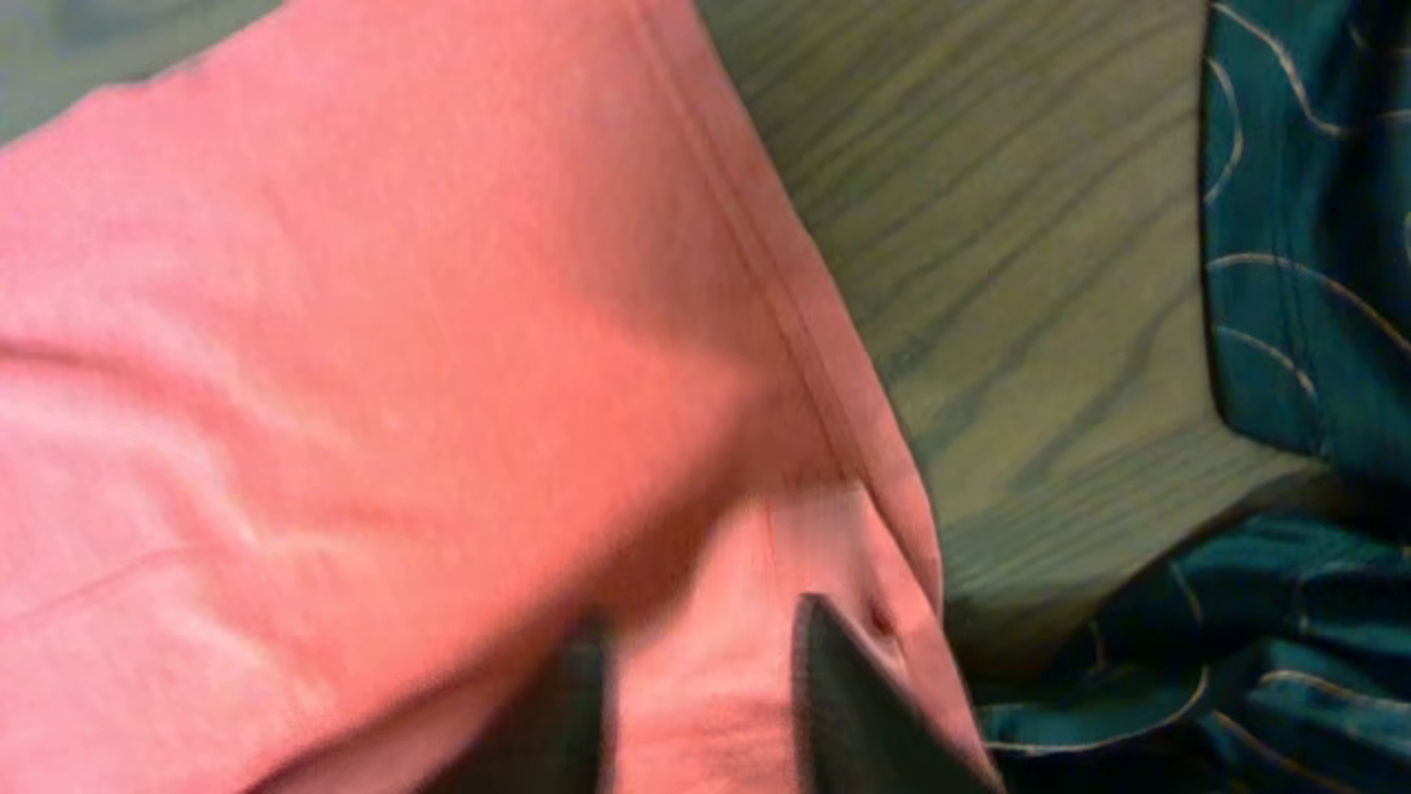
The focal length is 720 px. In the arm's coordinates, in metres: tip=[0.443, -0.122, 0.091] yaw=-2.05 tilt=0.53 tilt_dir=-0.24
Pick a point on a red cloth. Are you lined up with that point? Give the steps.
Red cloth: pixel (444, 398)
Going straight down, the gripper lands at: (749, 556)
Offset right in the image ≈ -0.089 m
Offset up in the image ≈ 0.043 m
Image right, in the arm's axes = (cos(yaw), sin(yaw)) = (cos(-2.05), sin(-2.05)) = (-0.461, -0.887)
Image up, in the arm's axes = (-sin(yaw), cos(yaw)) = (0.887, -0.461)
Move = offset right · image right + offset up · image up = -0.089 · (-0.461, -0.887) + 0.043 · (0.887, -0.461) = (0.079, 0.059) m
Goal = tip + move = (0.443, -0.122) + (0.079, 0.059) = (0.522, -0.063) m
Distance to move = √(0.079² + 0.059²) = 0.099 m
Lined up (within 0.02 m)? 0.099 ≥ 0.02, so no
